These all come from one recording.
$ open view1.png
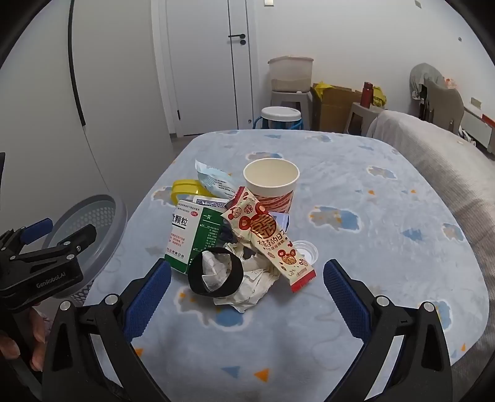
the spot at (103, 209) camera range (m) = 0.365
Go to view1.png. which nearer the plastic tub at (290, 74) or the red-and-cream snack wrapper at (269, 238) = red-and-cream snack wrapper
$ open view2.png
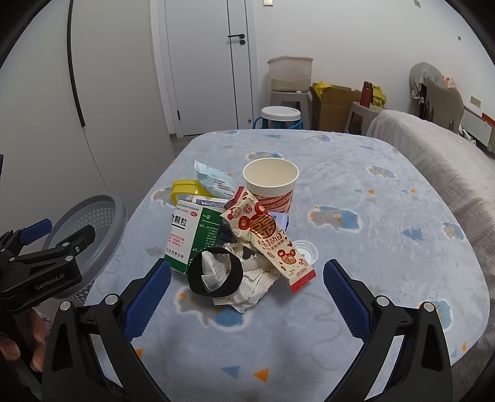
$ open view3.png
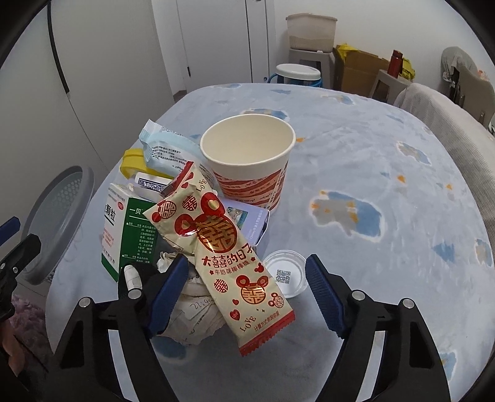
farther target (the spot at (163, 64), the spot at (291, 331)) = spot at (163, 64)
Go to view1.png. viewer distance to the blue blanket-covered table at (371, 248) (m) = 0.226
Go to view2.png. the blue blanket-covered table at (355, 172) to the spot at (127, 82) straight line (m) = 0.870
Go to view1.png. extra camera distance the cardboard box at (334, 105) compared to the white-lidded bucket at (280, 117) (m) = 0.177
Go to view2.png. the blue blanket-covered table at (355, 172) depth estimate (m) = 0.371
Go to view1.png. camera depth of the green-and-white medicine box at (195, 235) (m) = 0.196
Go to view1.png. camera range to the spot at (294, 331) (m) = 0.159
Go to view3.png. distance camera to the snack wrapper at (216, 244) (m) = 0.120
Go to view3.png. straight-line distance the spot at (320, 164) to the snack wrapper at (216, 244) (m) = 0.173
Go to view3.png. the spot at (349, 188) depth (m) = 0.199
